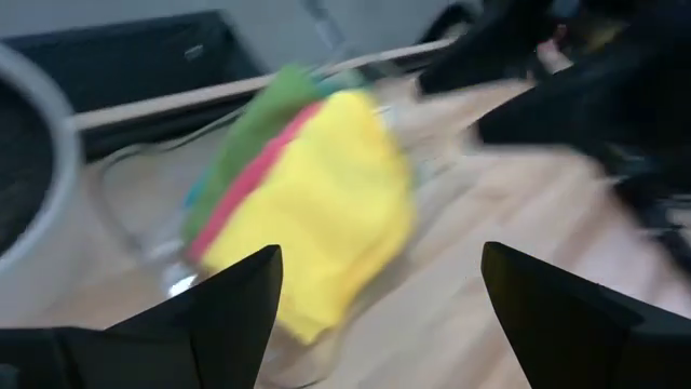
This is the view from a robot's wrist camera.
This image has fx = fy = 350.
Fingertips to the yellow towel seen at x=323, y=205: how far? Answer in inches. 5.0
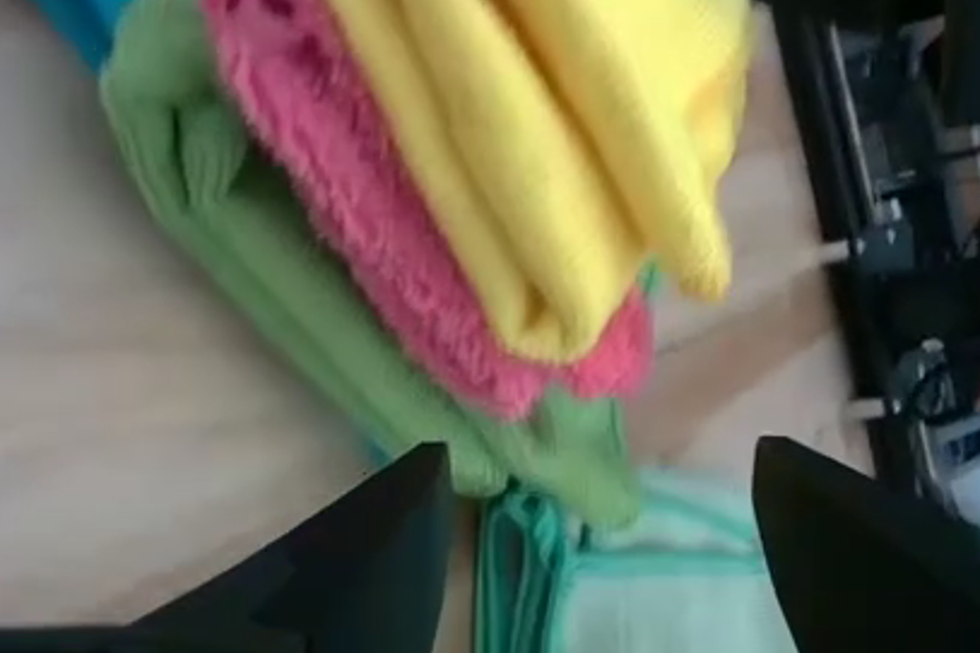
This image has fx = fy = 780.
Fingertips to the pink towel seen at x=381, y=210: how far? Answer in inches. 2.2
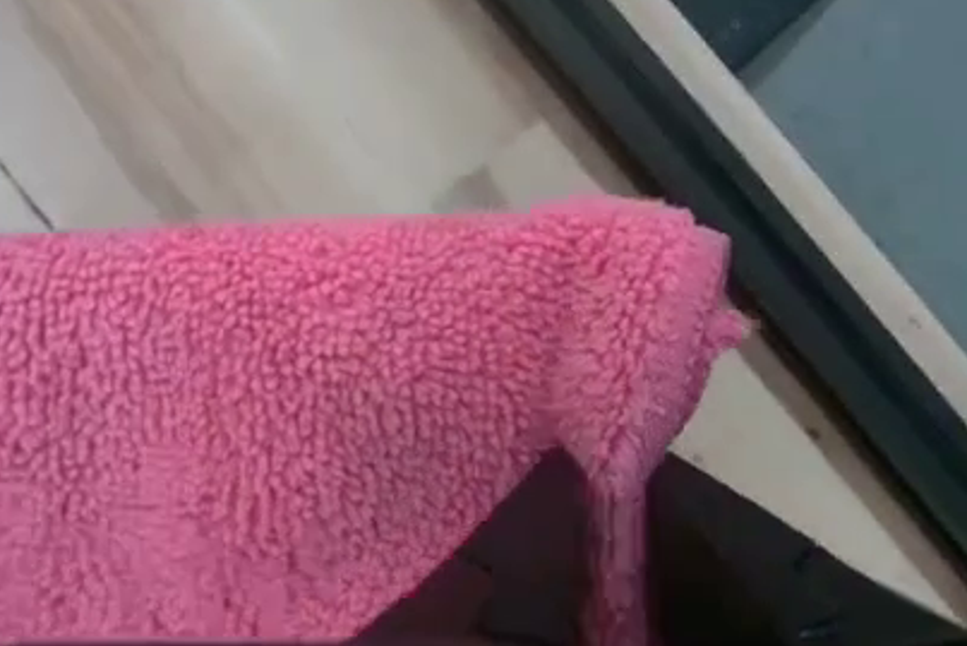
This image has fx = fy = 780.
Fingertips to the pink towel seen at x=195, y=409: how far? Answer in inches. 2.5
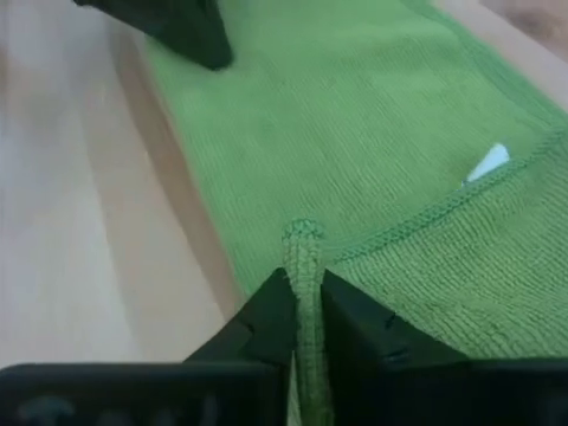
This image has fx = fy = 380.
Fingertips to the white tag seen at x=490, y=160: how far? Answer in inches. 3.6
